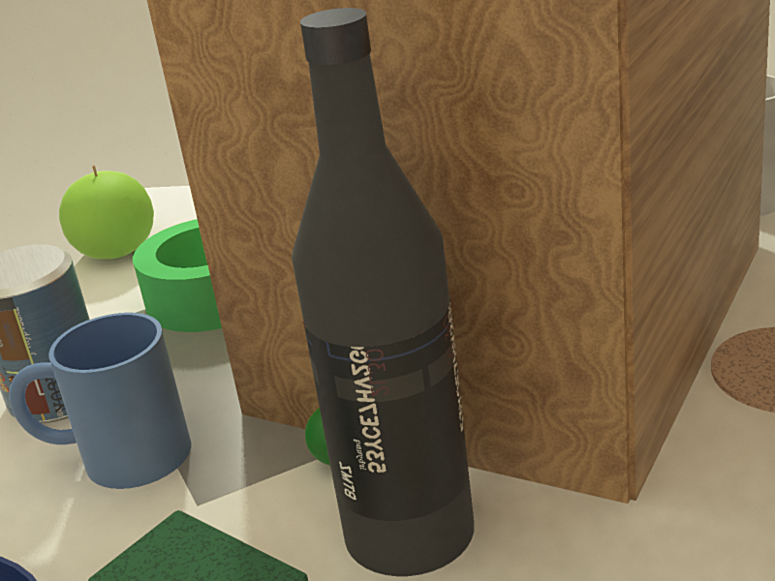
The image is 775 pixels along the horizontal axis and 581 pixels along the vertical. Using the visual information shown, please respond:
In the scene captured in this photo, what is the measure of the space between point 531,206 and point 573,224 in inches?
0.92

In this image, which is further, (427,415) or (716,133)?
(716,133)

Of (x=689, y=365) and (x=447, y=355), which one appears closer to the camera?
(x=447, y=355)

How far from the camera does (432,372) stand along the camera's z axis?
0.547 m

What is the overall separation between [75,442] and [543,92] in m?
0.392

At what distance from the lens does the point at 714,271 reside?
0.735m

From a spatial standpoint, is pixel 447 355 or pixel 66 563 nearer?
pixel 447 355

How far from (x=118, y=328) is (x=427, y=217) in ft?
0.920

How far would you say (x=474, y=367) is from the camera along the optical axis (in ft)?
2.081

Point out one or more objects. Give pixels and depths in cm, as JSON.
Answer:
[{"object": "mug", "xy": [112, 401], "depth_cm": 66.7}]

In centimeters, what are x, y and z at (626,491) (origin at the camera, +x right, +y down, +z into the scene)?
(13.7, 11.5, 62.5)

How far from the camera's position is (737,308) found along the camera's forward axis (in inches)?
31.42

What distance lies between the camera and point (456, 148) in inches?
22.33

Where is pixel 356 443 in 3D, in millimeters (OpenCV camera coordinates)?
(-16, 79, 561)

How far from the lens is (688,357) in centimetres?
70.0

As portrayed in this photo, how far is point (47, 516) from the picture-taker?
68.5 centimetres

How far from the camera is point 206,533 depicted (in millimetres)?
608

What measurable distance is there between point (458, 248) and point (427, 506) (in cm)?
14.1
